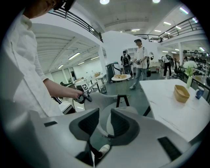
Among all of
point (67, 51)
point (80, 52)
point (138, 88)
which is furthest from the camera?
point (80, 52)

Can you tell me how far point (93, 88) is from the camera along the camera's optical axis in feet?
7.459

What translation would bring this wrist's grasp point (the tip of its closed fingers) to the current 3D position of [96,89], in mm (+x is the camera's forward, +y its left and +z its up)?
(2032, 400, -193)

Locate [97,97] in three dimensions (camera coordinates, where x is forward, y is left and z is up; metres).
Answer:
(0.529, 0.091, -0.141)

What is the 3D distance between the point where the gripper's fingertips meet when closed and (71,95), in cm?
31.9

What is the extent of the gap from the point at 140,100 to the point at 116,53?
130.34 inches

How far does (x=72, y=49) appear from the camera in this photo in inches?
91.14

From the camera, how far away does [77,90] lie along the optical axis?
1.171 feet

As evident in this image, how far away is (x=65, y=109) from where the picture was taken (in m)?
0.795

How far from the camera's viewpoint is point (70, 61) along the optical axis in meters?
3.912

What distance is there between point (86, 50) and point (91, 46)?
1.956 feet

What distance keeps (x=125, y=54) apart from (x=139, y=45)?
44.50 inches

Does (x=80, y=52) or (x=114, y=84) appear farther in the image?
(x=80, y=52)

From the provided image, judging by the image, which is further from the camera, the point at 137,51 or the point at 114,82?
the point at 114,82

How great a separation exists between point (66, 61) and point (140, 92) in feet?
18.839

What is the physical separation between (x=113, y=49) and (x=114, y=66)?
1.714 metres

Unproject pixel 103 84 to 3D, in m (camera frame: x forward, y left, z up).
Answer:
(2.850, 0.138, 0.018)

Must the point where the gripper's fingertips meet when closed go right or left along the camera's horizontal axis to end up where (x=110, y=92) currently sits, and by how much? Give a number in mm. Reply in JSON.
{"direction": "right", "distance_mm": 199}

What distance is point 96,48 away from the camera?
10.137 feet

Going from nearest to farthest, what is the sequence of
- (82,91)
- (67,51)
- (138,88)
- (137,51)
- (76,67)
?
(82,91), (137,51), (138,88), (67,51), (76,67)

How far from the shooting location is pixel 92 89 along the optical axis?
219.5 centimetres

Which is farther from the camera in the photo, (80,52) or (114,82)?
(80,52)

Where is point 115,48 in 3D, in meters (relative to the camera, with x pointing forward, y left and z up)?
(3.039, -0.669, 2.543)

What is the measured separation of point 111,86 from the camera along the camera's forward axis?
8.037ft

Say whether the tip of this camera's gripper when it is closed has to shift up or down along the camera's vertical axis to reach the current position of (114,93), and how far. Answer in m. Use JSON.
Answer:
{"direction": "down", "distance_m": 0.286}

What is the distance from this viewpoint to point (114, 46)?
118.00 inches

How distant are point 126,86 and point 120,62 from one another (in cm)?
209.1
